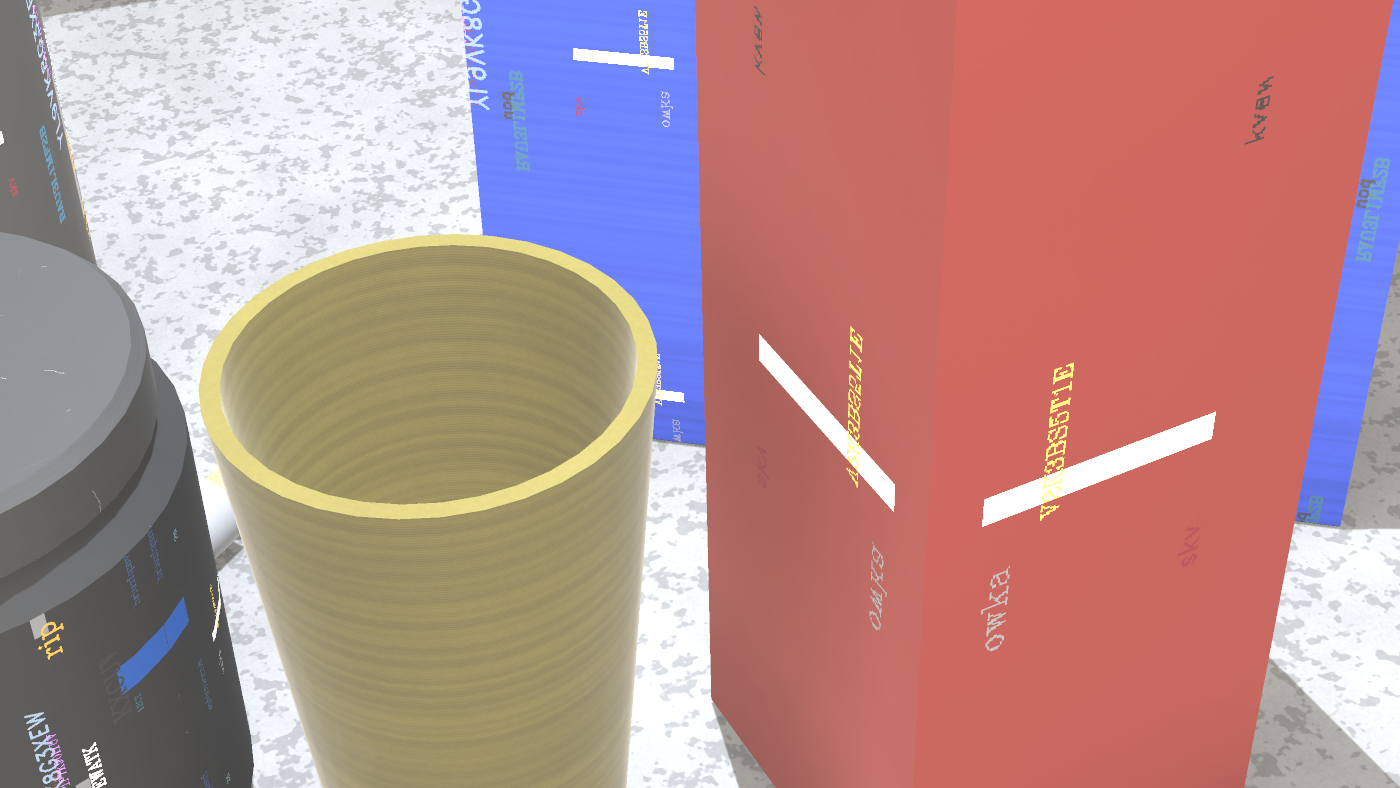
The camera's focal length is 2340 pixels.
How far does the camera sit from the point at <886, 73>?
29.9 centimetres
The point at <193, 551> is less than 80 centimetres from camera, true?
yes
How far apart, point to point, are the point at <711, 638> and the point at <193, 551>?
10.1 centimetres
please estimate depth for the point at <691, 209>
46.0 centimetres
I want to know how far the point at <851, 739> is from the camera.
38.2 centimetres
